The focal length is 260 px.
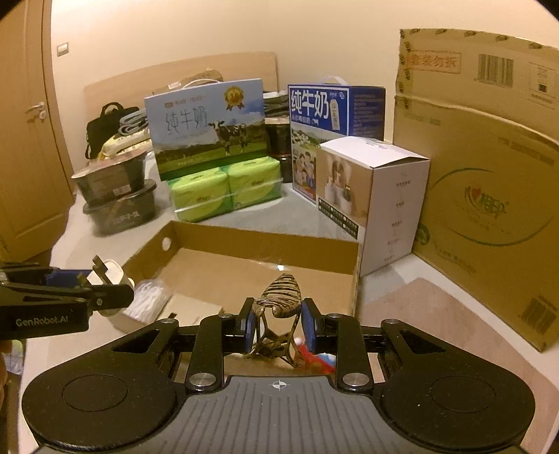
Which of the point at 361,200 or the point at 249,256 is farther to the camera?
the point at 249,256

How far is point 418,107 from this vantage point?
329mm

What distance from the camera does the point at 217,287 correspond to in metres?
0.402

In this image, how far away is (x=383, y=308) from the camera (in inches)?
13.69

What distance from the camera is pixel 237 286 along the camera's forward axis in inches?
15.89

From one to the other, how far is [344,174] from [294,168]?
31.5 centimetres

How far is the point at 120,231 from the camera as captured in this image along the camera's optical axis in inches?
22.48

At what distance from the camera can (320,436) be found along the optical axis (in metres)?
0.040

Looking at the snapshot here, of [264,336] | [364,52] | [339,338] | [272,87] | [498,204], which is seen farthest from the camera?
[272,87]

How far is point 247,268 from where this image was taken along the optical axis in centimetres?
43.5

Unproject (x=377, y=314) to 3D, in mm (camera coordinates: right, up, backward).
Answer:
(139, -103, -341)

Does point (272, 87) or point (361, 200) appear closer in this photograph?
point (361, 200)

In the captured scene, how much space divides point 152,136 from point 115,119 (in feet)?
3.501

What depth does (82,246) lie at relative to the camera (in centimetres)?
52.7

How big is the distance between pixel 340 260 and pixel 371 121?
263 millimetres

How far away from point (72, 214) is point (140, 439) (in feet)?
3.207

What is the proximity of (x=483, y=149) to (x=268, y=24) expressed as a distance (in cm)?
187.2

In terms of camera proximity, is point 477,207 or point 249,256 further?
point 249,256

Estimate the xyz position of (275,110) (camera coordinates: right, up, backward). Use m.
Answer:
(-0.021, 0.715, -1.298)

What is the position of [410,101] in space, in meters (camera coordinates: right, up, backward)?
(0.210, 0.224, -0.338)

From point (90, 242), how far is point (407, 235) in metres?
0.710

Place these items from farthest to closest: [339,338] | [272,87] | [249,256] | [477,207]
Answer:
[272,87]
[249,256]
[477,207]
[339,338]

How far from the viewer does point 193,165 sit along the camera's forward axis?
569 mm
